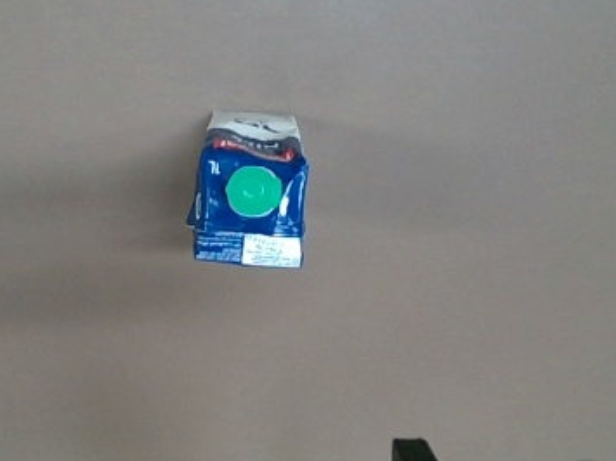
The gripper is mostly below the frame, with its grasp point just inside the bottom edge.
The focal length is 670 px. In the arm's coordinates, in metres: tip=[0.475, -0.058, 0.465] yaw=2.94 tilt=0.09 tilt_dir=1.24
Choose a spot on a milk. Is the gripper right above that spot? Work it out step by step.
Milk: pixel (252, 210)
Where the gripper would land: (221, 212)
Offset right in the picture ≈ 0.020 m
Offset up in the picture ≈ 0.002 m
Picture right, in the arm's axes = (cos(yaw), sin(yaw)) = (cos(2.94), sin(2.94)) = (-0.980, 0.200)
Picture up, in the arm's axes = (-sin(yaw), cos(yaw)) = (-0.200, -0.980)
Move = offset right × picture right + offset up × picture up = 0.020 × (-0.980, 0.200) + 0.002 × (-0.200, -0.980) = (-0.020, 0.002) m
Target = tip + move = (0.475, -0.058) + (-0.020, 0.002) = (0.455, -0.056) m
Distance to move = √((-0.020)² + 0.002²) = 0.02010 m
Lined up (within 0.02 m)? 0.02010 ≥ 0.02, so no
